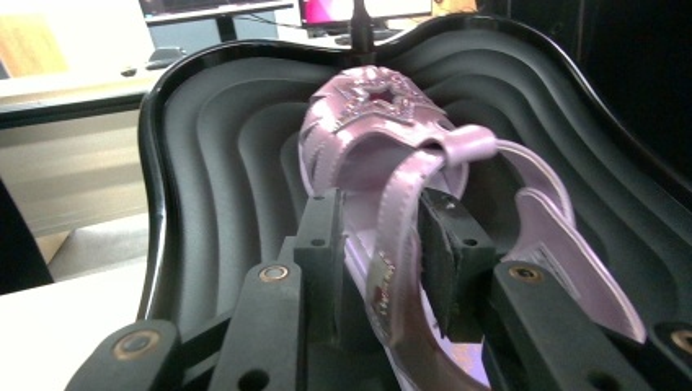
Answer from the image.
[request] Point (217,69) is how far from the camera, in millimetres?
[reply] 228
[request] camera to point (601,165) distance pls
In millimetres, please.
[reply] 199
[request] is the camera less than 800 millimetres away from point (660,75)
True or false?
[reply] false
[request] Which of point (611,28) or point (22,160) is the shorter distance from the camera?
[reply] point (22,160)
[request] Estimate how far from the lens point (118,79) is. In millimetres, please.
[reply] 1111
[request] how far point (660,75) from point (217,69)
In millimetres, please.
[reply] 1529
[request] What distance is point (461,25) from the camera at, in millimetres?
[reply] 258
